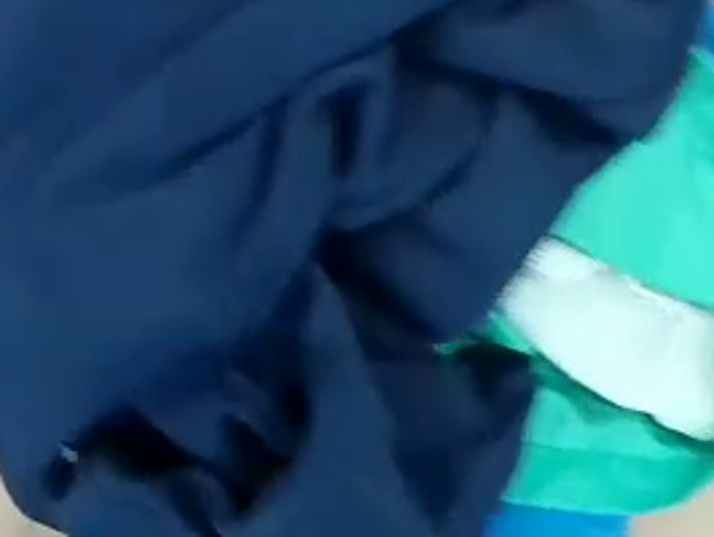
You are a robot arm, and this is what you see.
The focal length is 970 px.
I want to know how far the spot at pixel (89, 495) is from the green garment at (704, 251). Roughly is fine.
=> Close to 18 cm.
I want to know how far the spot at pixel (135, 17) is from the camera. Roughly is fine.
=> The spot at pixel (135, 17) sits about 22 cm away.
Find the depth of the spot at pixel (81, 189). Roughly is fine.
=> That's 21 cm.
